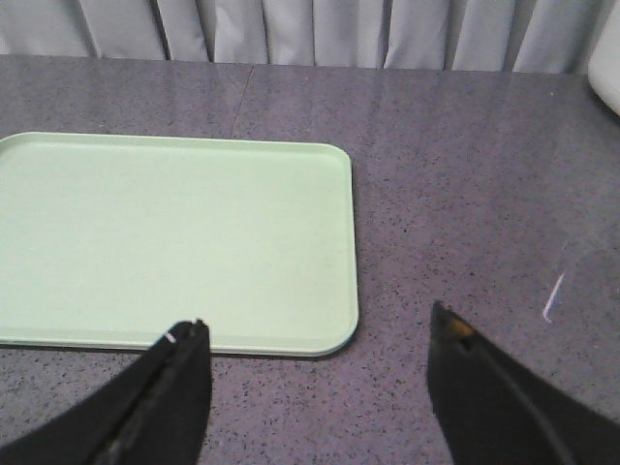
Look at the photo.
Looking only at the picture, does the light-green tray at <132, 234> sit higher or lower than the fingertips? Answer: higher
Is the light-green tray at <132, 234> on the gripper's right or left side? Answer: left
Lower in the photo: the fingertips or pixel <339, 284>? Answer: the fingertips
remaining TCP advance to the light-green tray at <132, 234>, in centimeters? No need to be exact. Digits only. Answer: 29
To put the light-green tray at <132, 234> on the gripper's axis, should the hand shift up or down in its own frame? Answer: down
